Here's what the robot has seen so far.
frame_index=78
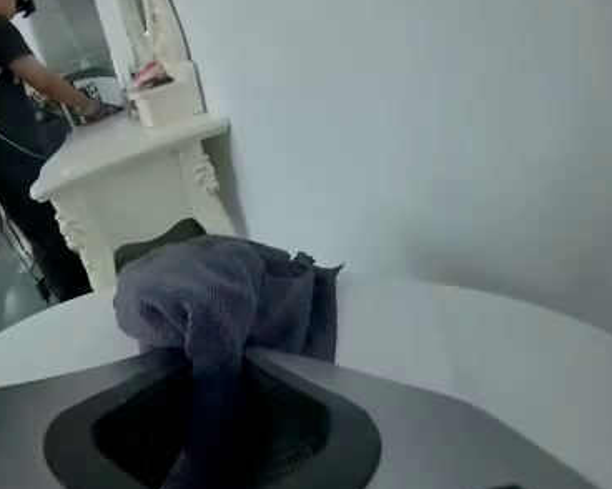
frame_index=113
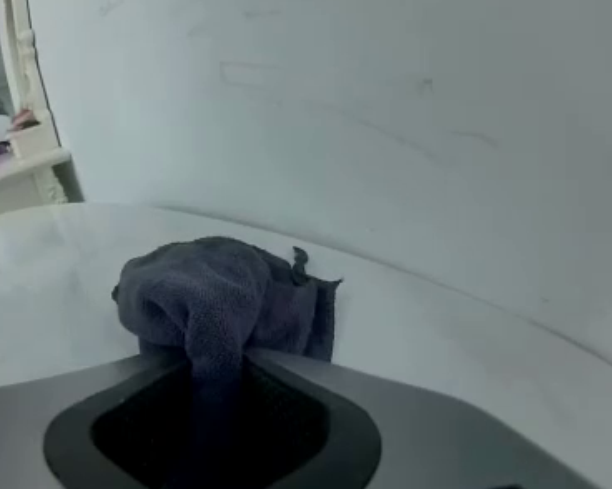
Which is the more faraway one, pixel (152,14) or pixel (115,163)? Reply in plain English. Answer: That would be pixel (115,163).
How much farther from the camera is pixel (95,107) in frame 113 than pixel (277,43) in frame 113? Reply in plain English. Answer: Roughly 15.4 cm farther from the camera.
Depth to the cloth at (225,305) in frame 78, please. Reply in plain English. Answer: 9.6 cm, roughly.
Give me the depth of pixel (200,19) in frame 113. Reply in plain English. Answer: I'd say 15.6 cm.
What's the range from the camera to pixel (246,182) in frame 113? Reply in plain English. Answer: Roughly 22.5 cm from the viewpoint.
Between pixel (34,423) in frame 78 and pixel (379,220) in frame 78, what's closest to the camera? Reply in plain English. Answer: That's pixel (34,423) in frame 78.
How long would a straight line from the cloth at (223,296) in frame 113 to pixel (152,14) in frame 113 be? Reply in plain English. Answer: Best guess: 29.7 cm.
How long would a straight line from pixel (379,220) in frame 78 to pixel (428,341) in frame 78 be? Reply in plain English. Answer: That's roughly 20.2 cm.
